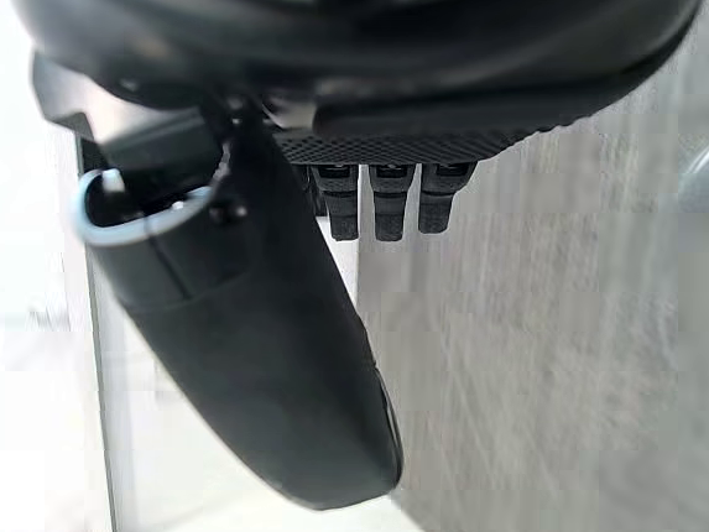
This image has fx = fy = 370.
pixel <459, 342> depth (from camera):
34 inches.
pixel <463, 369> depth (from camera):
34 inches.
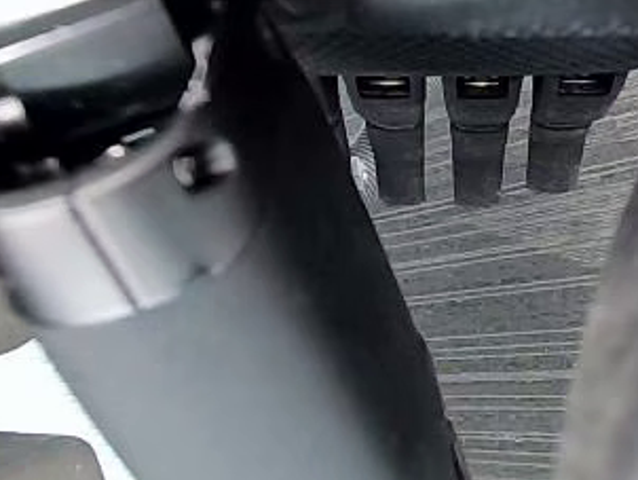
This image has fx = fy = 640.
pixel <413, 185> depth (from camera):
6 inches.
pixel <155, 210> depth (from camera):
2 inches.
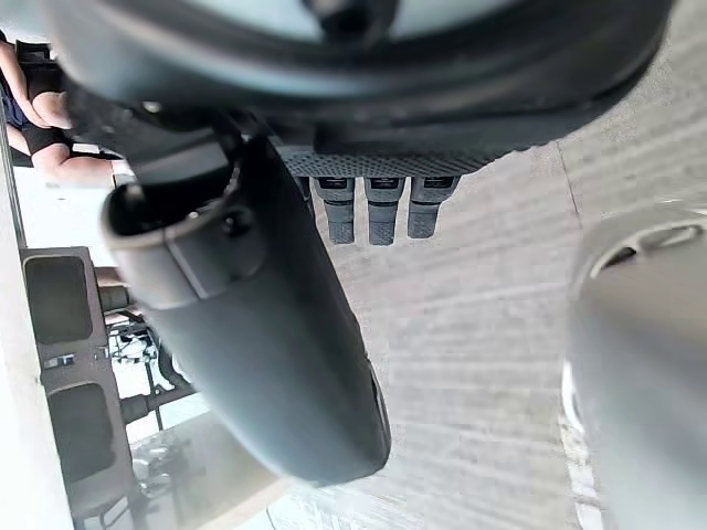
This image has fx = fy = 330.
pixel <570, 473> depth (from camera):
24 inches.
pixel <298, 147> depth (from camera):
3 inches.
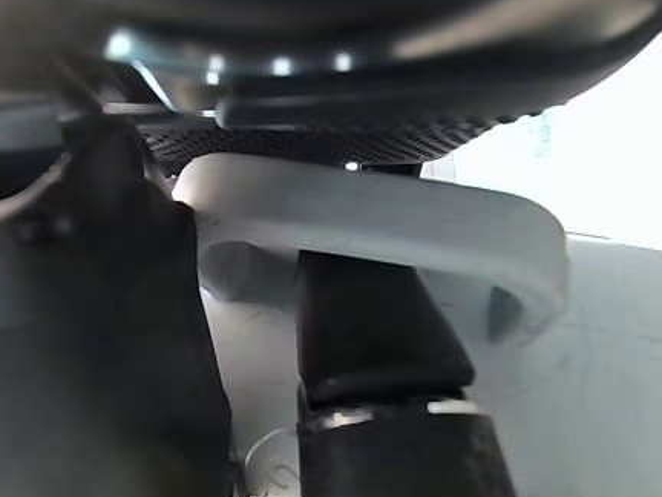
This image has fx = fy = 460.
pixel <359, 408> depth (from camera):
2 inches.
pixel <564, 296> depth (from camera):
3 inches.
